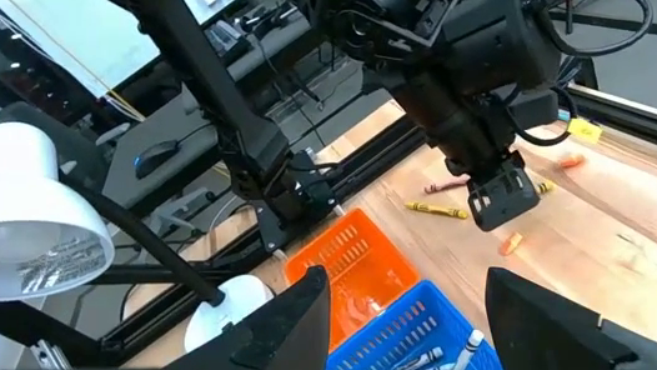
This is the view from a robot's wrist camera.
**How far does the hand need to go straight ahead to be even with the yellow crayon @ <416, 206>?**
39.4 cm

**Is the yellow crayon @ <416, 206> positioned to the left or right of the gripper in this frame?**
right

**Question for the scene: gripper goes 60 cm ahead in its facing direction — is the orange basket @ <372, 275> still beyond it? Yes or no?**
no

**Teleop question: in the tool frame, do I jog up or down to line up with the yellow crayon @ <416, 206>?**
down

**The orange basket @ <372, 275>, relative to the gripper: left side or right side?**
left

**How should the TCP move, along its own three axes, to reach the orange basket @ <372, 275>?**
left 1.5 cm, down 17.6 cm and forward 32.2 cm

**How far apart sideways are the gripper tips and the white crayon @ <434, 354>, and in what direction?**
right 4.1 cm

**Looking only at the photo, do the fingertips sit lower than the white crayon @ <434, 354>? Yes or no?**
no

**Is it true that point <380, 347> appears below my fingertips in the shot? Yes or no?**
yes

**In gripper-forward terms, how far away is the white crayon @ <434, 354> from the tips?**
20.1 cm

